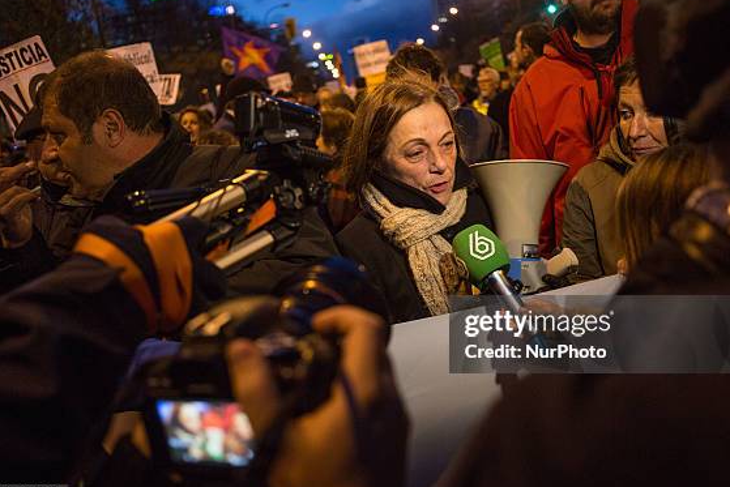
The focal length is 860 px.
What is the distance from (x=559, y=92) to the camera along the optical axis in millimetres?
4534

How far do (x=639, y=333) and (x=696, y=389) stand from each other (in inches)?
5.2

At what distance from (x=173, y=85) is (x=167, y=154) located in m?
7.47

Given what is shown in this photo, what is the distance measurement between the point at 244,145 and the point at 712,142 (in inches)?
43.9

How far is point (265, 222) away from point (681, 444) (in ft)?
3.40

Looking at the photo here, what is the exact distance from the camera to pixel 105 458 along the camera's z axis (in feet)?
5.99

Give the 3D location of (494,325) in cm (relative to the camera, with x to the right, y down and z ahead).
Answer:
(29, 18, 189)

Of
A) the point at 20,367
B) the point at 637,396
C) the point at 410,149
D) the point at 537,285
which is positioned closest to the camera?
the point at 637,396

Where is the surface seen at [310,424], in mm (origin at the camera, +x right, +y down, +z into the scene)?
(-72, 240, 1133)

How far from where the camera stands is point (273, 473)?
1165 mm

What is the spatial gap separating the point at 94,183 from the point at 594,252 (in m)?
2.11

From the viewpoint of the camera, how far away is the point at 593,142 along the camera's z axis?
445 cm

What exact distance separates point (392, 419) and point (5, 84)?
18.7 feet

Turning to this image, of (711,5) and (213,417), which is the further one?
(213,417)

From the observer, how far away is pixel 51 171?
400 cm

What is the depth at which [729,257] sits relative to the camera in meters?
1.05

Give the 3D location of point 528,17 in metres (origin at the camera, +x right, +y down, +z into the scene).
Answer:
(7.24, -10.02, 37.95)

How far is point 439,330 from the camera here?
2.21m

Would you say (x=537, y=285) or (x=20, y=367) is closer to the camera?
(x=20, y=367)

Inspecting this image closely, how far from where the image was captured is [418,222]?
3.23 metres

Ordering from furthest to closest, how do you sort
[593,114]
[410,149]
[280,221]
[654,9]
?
[593,114], [410,149], [280,221], [654,9]

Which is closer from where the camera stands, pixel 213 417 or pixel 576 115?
pixel 213 417

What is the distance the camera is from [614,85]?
405 cm
